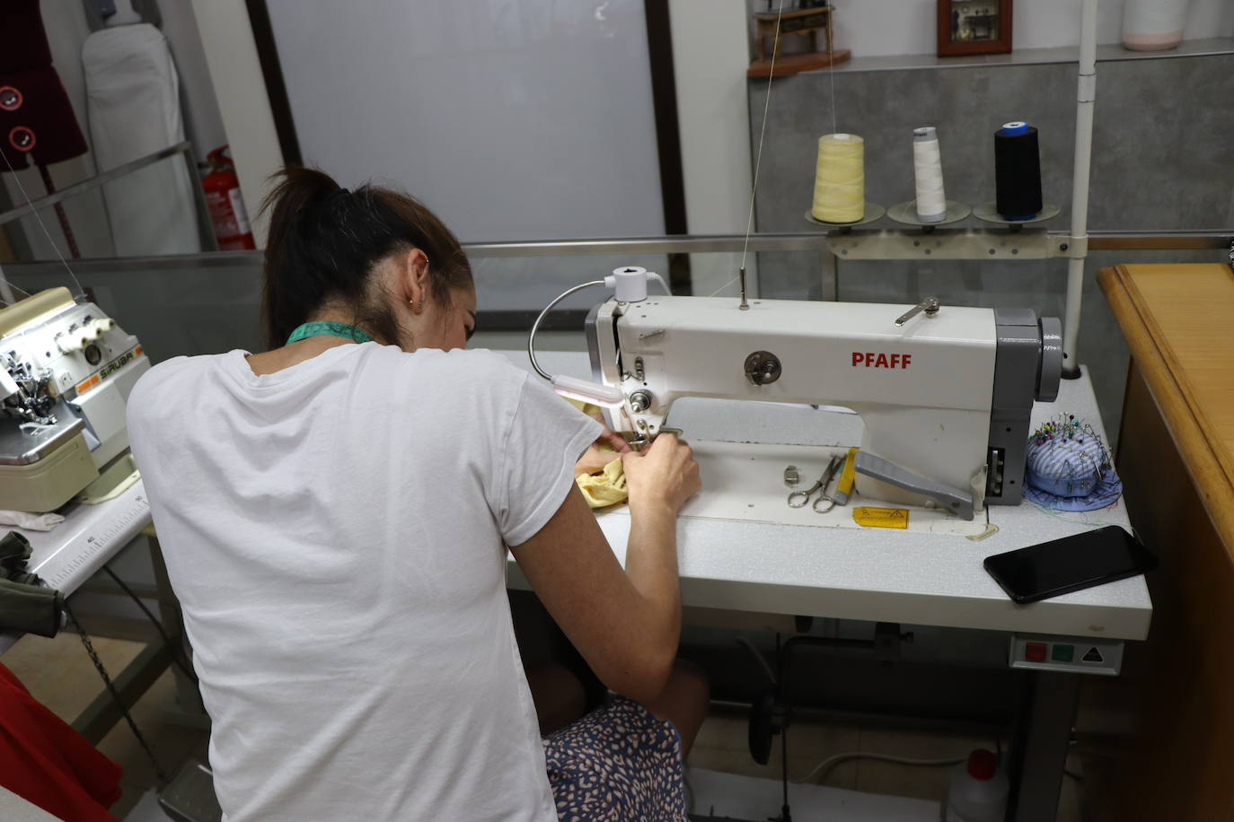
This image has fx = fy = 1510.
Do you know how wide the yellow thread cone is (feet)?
0.2 ft
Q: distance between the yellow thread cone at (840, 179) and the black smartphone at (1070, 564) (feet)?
2.0 ft
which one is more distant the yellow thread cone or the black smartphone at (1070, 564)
The yellow thread cone
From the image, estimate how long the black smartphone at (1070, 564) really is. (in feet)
0.6 ft
